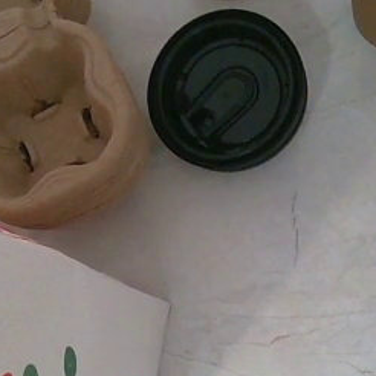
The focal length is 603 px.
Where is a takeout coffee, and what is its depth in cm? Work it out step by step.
Location: (226, 89)
Endpoints: (169, 149), (285, 34)
Apparent size = sqrt((285 - 169)^2 + (149 - 34)^2) = 163 px
True size: about 9.0 cm
Distance from the camera = focal length * true size / apparent size = 603 * 9.0 / 163 = 33.3 cm
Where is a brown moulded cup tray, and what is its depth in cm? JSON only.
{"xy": [31, 107], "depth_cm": 37.6}
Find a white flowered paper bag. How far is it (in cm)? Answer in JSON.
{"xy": [45, 338], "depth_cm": 20.9}
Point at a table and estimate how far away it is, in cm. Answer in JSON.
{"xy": [349, 307], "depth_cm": 34.0}
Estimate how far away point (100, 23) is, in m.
0.428
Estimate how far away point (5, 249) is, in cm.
17.7
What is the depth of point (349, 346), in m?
0.336
